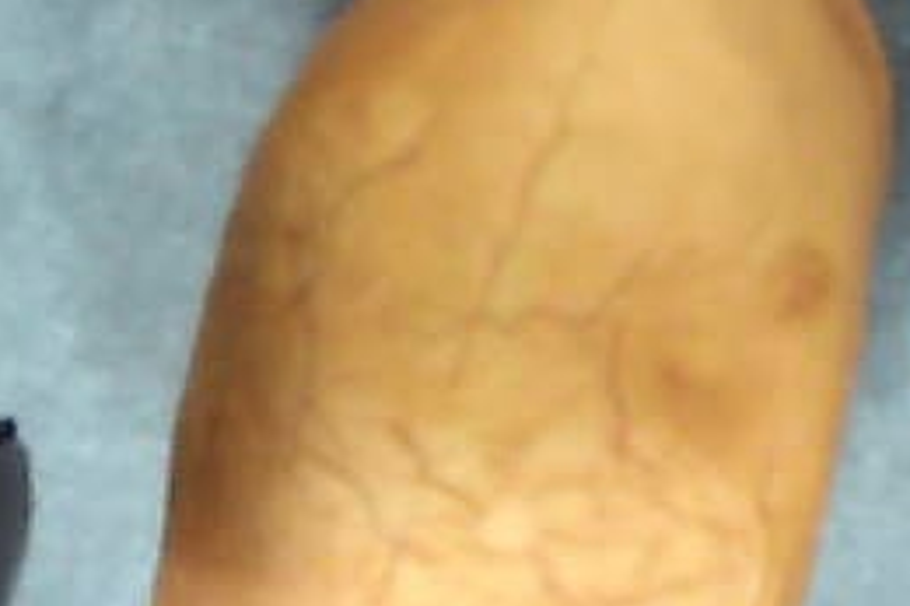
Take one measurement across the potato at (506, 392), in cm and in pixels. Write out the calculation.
True size ≈ 5.1 cm
Opposite edges: (203, 323), (830, 467)
Size in pixels = √((830 − 203)² + (467 − 323)²) = 643 px
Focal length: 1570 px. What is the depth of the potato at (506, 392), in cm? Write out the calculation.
Distance from the camera = focal length × true size ÷ size in pixels = 1570 × 5.1 ÷ 643 = 12.5 cm
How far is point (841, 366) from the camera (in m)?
0.123
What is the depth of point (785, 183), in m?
0.118
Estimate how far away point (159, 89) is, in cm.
17.2
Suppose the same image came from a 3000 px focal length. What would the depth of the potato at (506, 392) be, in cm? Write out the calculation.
Distance from the camera = focal length × true size ÷ size in pixels = 3000 × 5.1 ÷ 643 = 23.8 cm
